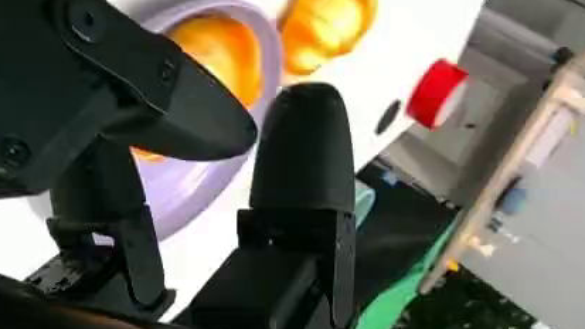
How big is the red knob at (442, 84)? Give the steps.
Actual span ≈ 9.4 cm
Endpoints: (418, 122), (456, 64)
Span in pixels = √((456 − 418)² + (122 − 64)²) = 69 px
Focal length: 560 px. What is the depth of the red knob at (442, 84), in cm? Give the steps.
Depth = focal length × actual span / span in pixels = 560 × 9.4 / 69 = 76.3 cm
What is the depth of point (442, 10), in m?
0.67
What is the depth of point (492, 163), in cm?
204.9
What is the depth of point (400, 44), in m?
0.64
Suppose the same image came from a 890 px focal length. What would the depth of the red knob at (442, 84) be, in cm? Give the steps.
Depth = focal length × actual span / span in pixels = 890 × 9.4 / 69 = 121.2 cm
